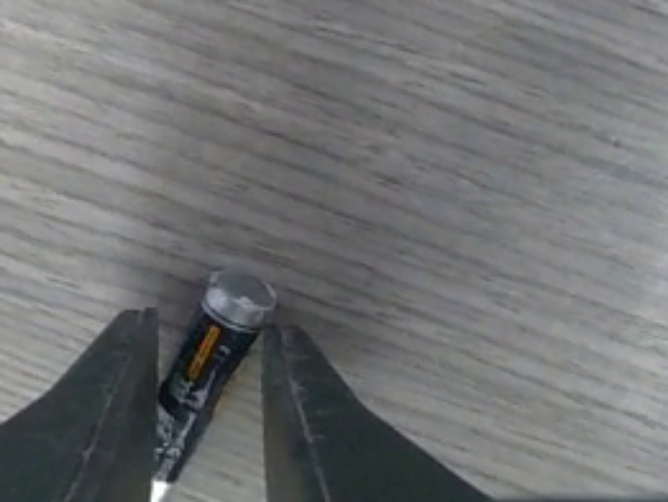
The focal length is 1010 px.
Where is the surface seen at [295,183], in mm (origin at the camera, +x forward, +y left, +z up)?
(143, 6, 10)

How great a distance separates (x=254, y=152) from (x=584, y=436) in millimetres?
63

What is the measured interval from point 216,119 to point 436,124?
0.101ft

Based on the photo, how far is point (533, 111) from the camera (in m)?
0.137

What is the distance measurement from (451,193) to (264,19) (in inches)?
1.39

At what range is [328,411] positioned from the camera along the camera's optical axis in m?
0.107

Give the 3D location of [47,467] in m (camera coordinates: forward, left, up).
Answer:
(0.088, 0.026, -0.019)

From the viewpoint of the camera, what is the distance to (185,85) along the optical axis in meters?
0.140

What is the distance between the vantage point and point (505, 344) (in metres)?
0.148

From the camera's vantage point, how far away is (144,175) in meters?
0.145

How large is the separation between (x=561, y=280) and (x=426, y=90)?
0.033m

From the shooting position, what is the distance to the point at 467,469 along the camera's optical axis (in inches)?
6.09

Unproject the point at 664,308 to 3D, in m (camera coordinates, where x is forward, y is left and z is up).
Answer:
(0.144, -0.045, -0.008)

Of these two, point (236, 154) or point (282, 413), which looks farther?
point (236, 154)

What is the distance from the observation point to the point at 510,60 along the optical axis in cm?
13.5

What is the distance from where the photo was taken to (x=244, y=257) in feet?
0.484

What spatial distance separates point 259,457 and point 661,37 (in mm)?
84

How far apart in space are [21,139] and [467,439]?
0.080m

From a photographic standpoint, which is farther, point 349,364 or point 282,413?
point 349,364

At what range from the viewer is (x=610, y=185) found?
13.9 cm
